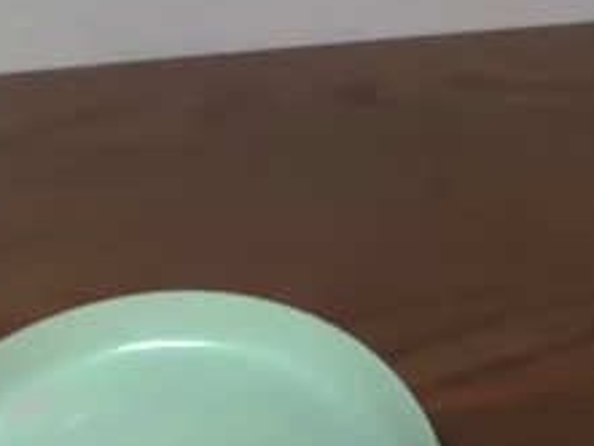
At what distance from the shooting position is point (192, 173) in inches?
18.78

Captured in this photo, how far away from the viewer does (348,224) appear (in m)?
0.434

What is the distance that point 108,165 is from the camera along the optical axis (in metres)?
0.488

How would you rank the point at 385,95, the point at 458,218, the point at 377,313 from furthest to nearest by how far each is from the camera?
the point at 385,95
the point at 458,218
the point at 377,313

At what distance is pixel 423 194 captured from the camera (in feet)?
1.486

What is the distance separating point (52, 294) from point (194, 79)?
0.224 m

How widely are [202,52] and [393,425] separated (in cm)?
35.0

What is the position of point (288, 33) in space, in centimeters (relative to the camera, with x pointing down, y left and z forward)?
(-12.8, 0.6, 58.1)

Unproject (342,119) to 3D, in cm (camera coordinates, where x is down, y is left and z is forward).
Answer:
(-6.2, -2.7, 52.1)

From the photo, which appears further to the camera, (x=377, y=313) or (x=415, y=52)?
(x=415, y=52)

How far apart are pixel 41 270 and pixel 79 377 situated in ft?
0.317

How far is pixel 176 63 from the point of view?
595 millimetres

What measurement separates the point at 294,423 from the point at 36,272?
0.161 metres

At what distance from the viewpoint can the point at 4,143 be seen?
51.4 centimetres

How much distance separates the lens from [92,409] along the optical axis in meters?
0.324

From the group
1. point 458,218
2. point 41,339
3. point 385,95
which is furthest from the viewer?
point 385,95

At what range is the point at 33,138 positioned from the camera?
1.692 feet

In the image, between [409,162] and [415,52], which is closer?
[409,162]

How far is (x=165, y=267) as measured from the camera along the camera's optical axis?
16.13 inches

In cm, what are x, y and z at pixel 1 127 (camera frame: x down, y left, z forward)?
(-5.9, 18.3, 53.0)

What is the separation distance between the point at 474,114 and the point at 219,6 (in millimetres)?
179

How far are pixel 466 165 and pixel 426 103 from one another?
0.075 metres
